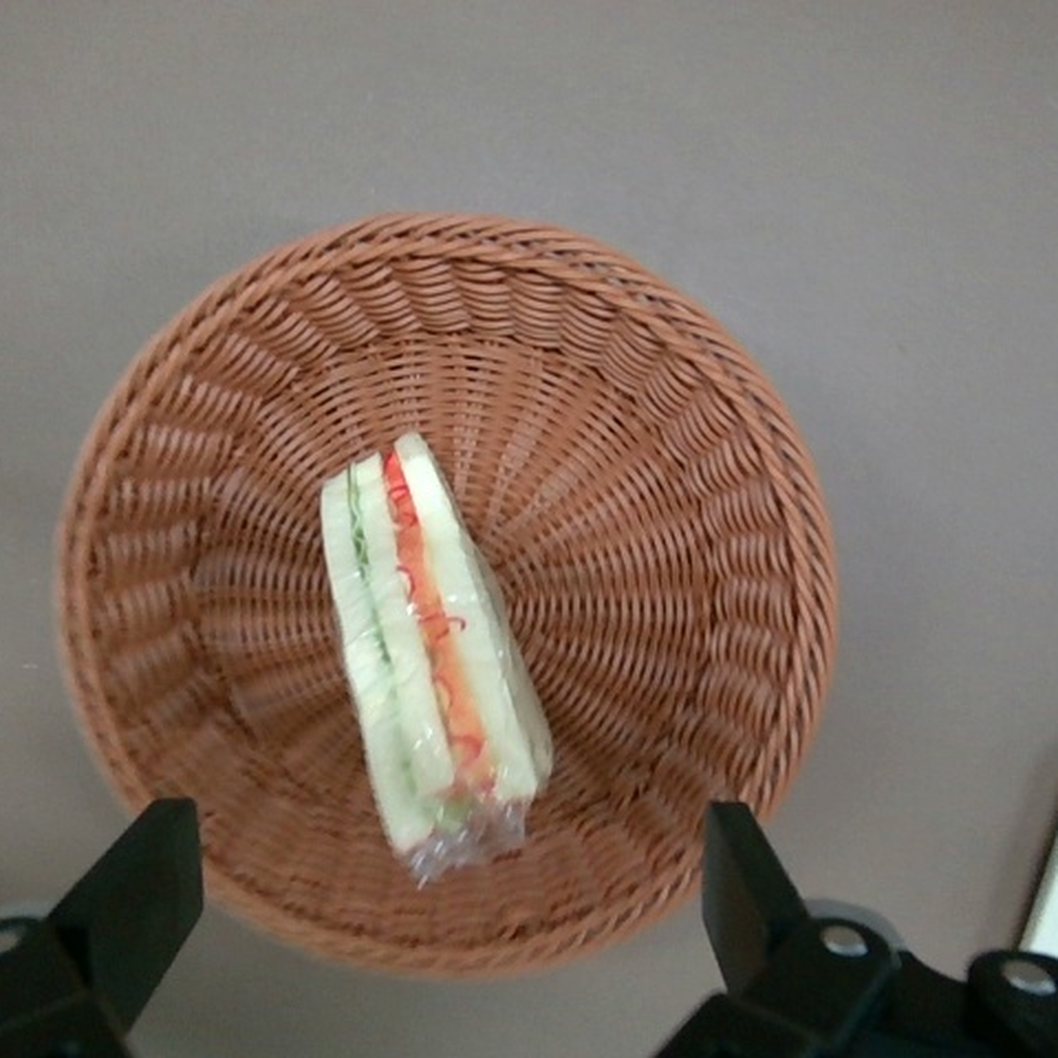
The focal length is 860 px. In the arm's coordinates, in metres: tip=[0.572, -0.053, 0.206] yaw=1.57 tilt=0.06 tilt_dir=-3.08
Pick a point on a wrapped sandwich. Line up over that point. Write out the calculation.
Wrapped sandwich: at (433, 662)
Going straight down, the gripper lands at: (483, 667)
Gap right in the picture ≈ -0.017 m
Gap up in the picture ≈ 0.001 m
Picture right, in the arm's axes = (cos(yaw), sin(yaw)) = (cos(1.57), sin(1.57)) = (0.001, 1.000)
Picture up, in the arm's axes = (-sin(yaw), cos(yaw)) = (-1.000, 0.001)
Move = gap right × picture right + gap up × picture up = -0.017 × (0.001, 1.000) + 0.001 × (-1.000, 0.001) = (-0.001, -0.017) m
New position = tip + move = (0.572, -0.053) + (-0.001, -0.017) = (0.571, -0.070) m
Length of the move = √((-0.001)² + (-0.017)²) = 0.017 m
Lined up before moving (within 0.02 m)? 0.017 < 0.02, so yes
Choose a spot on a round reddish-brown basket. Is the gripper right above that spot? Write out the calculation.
Round reddish-brown basket: at (693, 441)
Going straight down, the gripper lands at: (483, 667)
Gap right in the picture ≈ 0.081 m
Gap up in the picture ≈ 0.070 m
Picture right, in the arm's axes = (cos(yaw), sin(yaw)) = (cos(1.57), sin(1.57)) = (0.001, 1.000)
Picture up, in the arm's axes = (-sin(yaw), cos(yaw)) = (-1.000, 0.001)
Move = gap right × picture right + gap up × picture up = 0.081 × (0.001, 1.000) + 0.070 × (-1.000, 0.001) = (-0.070, 0.081) m
New position = tip + move = (0.572, -0.053) + (-0.070, 0.081) = (0.502, 0.028) m
Length of the move = √((-0.070)² + 0.081²) = 0.107 m
Lined up (within 0.02 m)? 0.107 ≥ 0.02, so no
